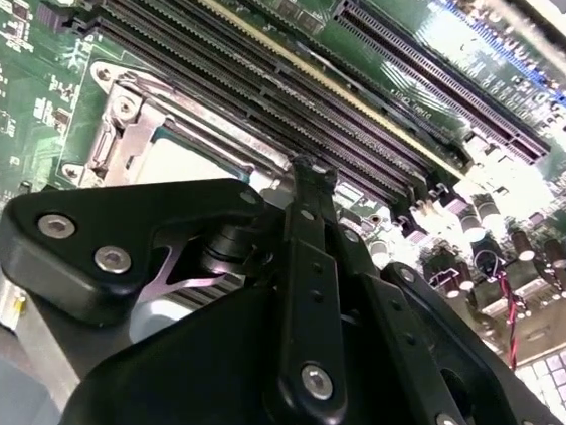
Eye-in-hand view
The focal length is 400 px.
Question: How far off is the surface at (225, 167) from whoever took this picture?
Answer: Approximately 162 millimeters.

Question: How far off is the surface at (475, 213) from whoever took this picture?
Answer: Approximately 170 millimeters.

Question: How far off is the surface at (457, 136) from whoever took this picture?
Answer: Approximately 149 millimeters.

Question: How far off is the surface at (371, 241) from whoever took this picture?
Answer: Approximately 187 millimeters.

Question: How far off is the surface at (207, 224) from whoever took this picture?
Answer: Approximately 99 millimeters.

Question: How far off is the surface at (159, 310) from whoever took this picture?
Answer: Approximately 233 millimeters.

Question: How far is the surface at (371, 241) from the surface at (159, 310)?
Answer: Approximately 130 millimeters.

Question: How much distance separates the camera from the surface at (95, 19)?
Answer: Approximately 128 millimeters.

